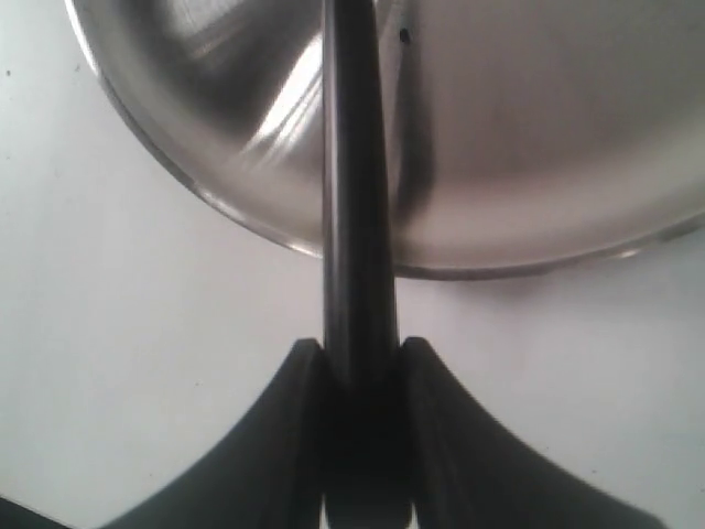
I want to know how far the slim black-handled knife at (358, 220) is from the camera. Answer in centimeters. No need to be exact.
Approximately 11 cm.
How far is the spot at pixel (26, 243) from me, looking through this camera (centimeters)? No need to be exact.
Approximately 21 cm.
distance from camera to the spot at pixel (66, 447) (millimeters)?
Approximately 199 mm.
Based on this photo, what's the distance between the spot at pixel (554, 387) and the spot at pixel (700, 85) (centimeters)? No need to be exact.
Approximately 9 cm.
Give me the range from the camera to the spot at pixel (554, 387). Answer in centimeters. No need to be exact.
Approximately 15 cm.
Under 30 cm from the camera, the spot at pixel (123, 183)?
Yes.
